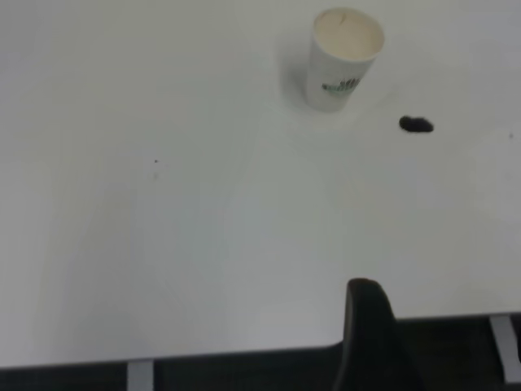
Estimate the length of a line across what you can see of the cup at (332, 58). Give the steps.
Physical size ≈ 7.3 cm
Edge pixels: (310, 56), (371, 64)
Size in pixels = √((371 - 310)² + (64 - 56)²) = 62 px
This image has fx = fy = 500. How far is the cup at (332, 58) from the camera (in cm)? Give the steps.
Depth = focal length × physical size / size in pixels = 500 × 7.3 / 62 = 58.9 cm
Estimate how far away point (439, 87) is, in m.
0.703
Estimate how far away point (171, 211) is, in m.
0.575
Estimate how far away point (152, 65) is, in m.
0.664
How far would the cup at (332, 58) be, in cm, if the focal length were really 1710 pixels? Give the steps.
Depth = focal length × physical size / size in pixels = 1710 × 7.3 / 62 = 201.3 cm
